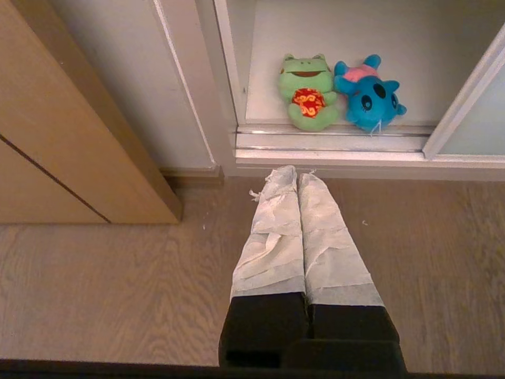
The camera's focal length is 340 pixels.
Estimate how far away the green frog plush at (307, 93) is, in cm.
77.3
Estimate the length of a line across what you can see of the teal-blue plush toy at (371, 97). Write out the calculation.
Real size ~ 14.7 cm
Opposite edges: (359, 66), (382, 127)
Size in pixels = sqrt((382 - 359)**2 + (127 - 66)**2) = 65 px
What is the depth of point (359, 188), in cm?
79.4
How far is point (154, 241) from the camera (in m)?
0.769
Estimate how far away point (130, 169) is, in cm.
52.8
